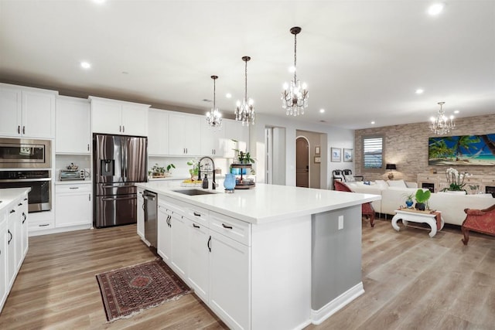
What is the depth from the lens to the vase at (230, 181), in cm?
278.9
